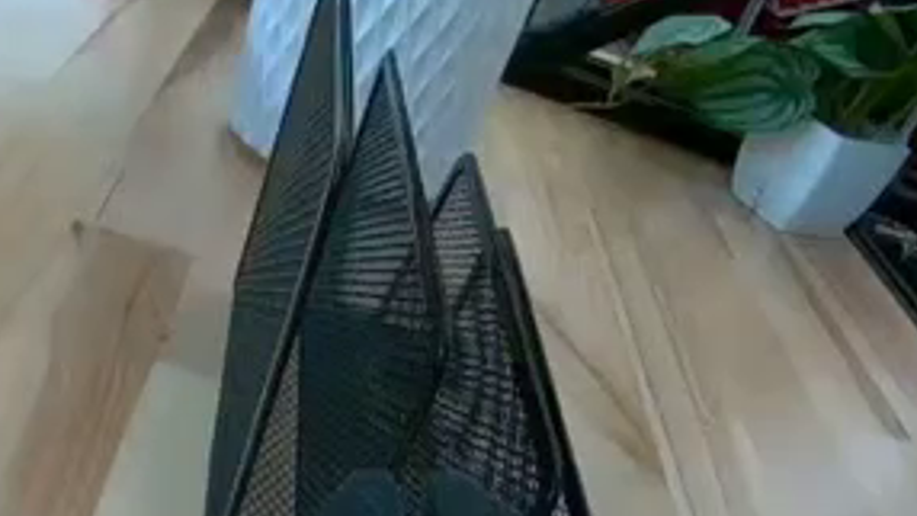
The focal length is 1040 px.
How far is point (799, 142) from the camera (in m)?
0.67
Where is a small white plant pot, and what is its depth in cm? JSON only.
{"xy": [812, 174], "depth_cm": 66.0}
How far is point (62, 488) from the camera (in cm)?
26.7
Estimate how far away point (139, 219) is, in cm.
37.9
